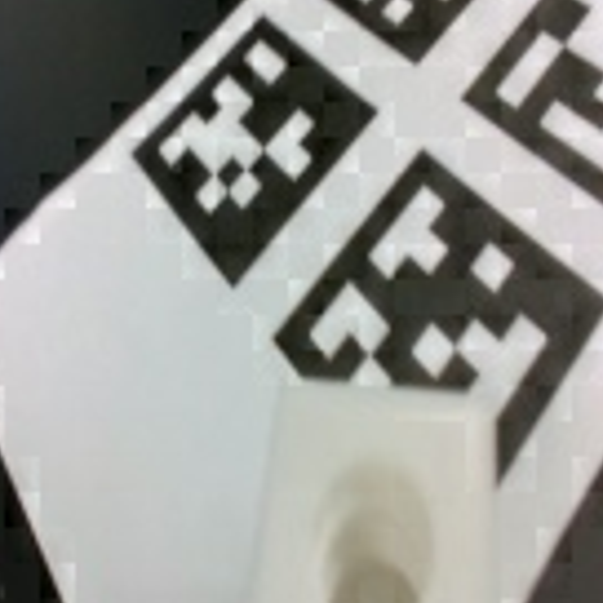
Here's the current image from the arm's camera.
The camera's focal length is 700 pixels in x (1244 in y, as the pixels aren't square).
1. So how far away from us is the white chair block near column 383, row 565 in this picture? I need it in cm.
The depth is 9.7 cm.
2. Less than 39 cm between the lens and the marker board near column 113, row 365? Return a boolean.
True
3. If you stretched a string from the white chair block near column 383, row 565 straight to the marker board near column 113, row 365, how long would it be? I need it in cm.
It comes to 8.1 cm.
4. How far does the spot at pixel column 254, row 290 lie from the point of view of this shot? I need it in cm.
I'd estimate 15.9 cm.
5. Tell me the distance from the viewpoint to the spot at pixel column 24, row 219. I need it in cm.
18.5 cm from the camera.
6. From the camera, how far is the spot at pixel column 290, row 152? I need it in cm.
Looks like 17.8 cm.
